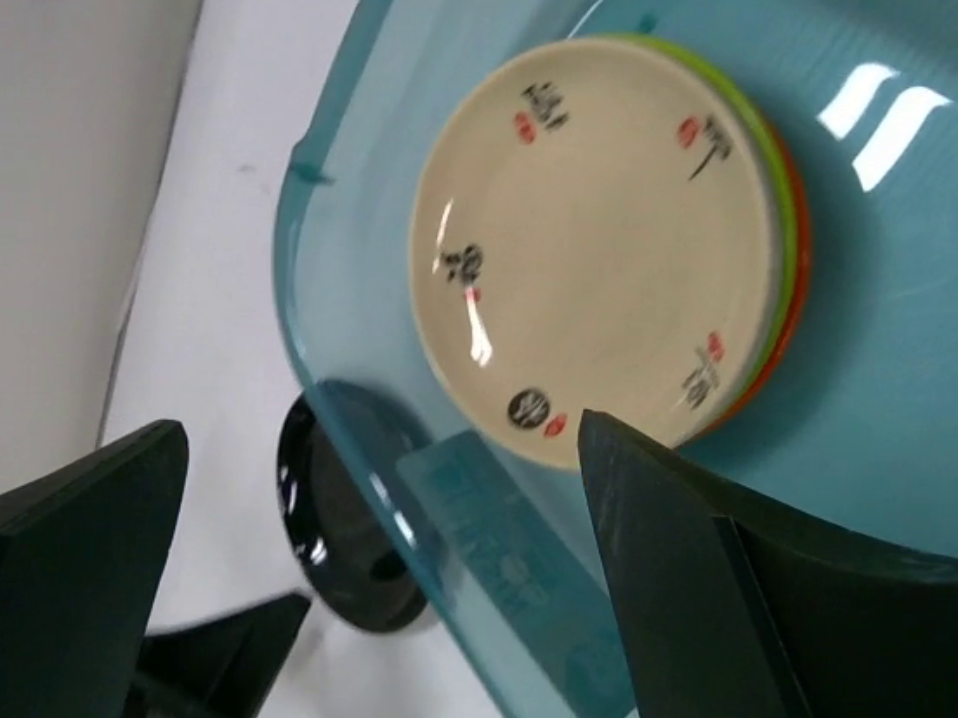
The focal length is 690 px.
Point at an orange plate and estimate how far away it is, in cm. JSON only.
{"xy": [762, 378], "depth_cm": 22.1}
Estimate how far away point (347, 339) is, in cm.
41.8
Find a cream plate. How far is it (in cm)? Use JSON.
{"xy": [599, 248], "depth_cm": 24.3}
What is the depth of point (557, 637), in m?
0.248
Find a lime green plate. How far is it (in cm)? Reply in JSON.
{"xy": [736, 96], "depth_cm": 20.0}
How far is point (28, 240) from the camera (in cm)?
59.4
